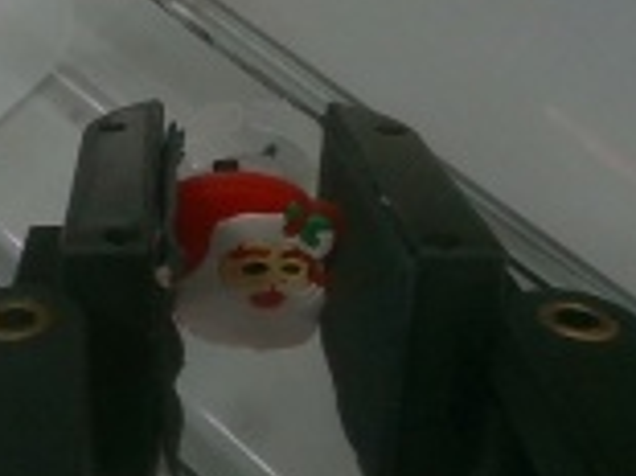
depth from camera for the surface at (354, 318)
89 millimeters
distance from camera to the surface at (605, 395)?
67 millimeters
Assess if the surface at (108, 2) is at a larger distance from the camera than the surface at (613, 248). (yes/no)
No
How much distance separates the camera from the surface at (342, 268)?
93 millimeters
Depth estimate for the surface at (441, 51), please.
228 millimeters
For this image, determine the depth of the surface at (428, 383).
79 millimeters
